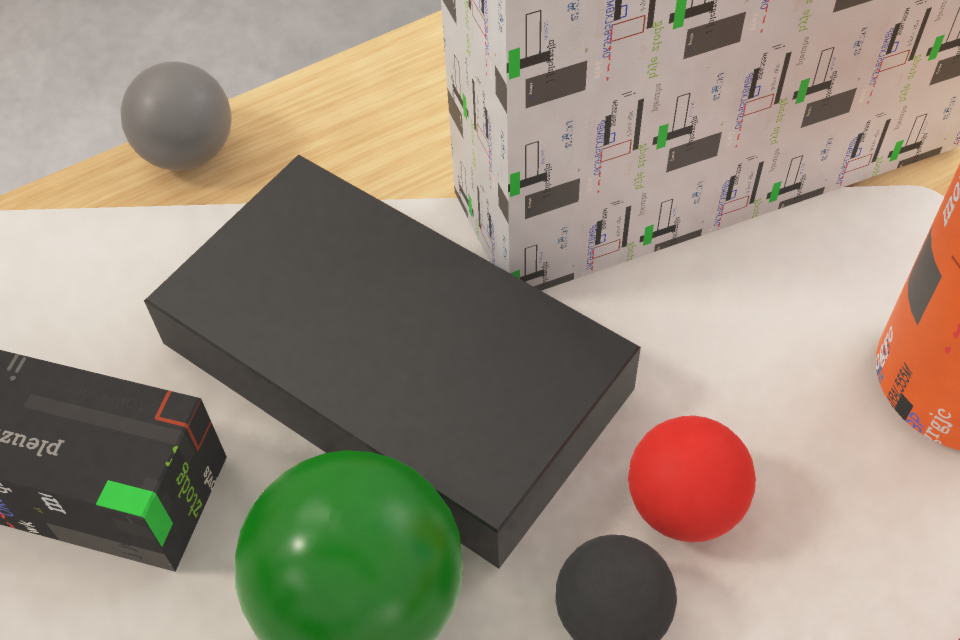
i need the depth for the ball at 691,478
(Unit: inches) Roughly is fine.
about 14 in
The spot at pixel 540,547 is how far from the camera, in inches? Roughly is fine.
about 15 in
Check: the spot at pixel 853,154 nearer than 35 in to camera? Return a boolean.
true
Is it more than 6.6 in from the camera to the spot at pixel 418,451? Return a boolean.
true
